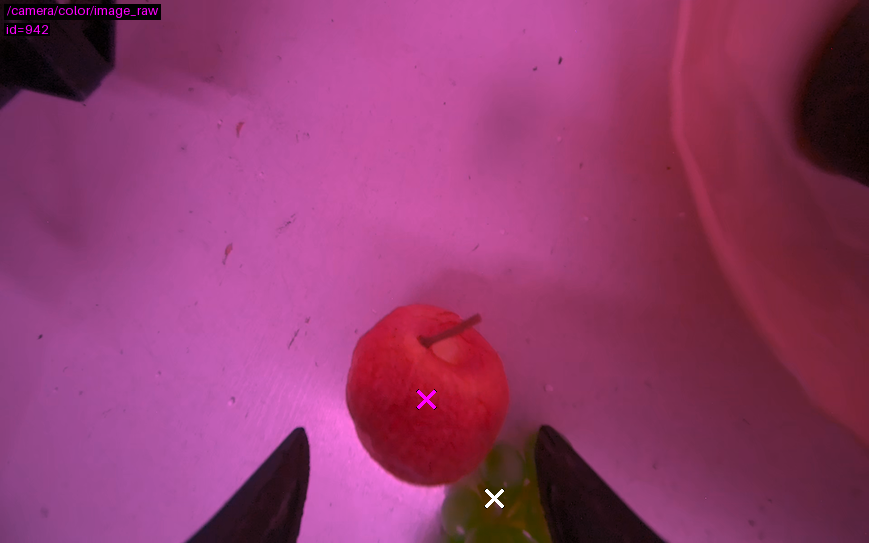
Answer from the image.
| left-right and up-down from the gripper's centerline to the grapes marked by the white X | 2.9 cm to the right, 4.1 cm down |
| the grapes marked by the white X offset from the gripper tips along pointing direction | 0.6 cm |
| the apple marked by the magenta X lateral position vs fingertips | 0.2 cm to the right |
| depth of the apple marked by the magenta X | 8.8 cm |
